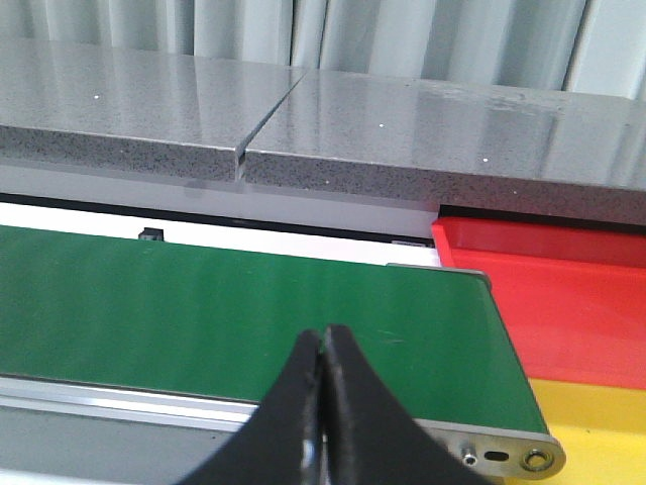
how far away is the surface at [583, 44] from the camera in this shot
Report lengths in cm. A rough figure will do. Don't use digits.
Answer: ninety-five centimetres
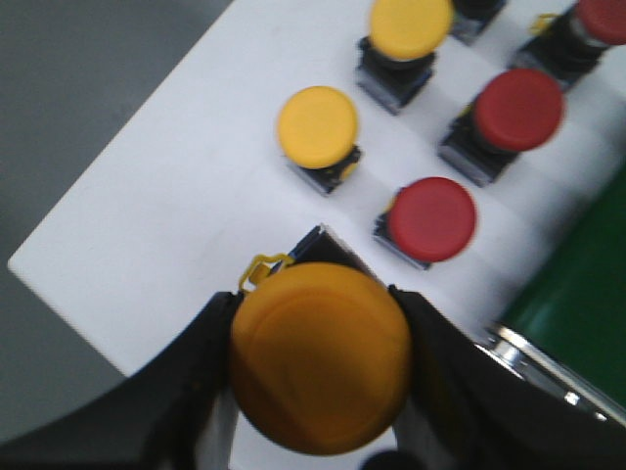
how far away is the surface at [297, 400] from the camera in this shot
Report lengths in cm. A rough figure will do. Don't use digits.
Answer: nine centimetres
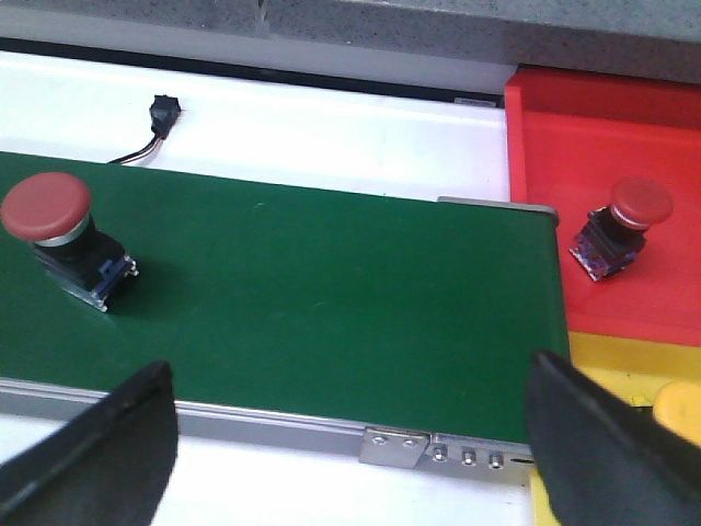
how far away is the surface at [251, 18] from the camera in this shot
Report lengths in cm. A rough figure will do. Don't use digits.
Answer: forty-four centimetres
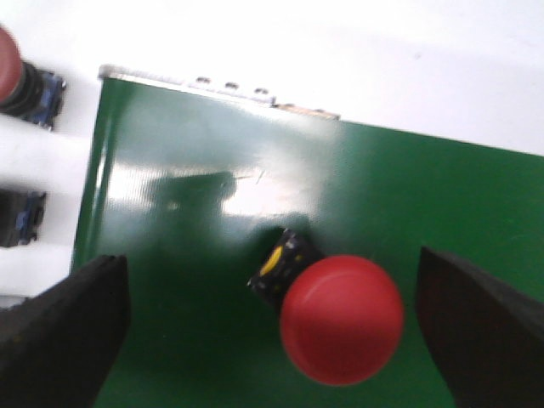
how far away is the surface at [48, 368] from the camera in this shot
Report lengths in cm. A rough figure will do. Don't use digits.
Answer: eight centimetres
